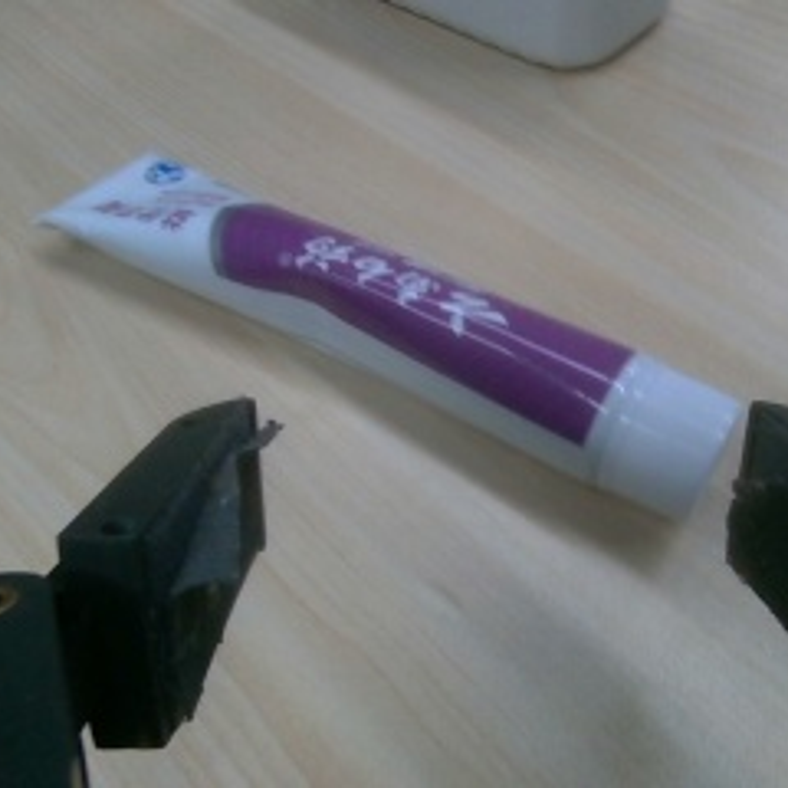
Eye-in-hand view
Suppose the image is cut in two down the middle and only the left piece is saved. Is the toothpaste tube in the saved piece? Format: JSON
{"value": "no"}
If the robot turns its camera a little to the left, does the white container at (x=566, y=34) move toward the middle of the view? Format: JSON
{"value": "no"}
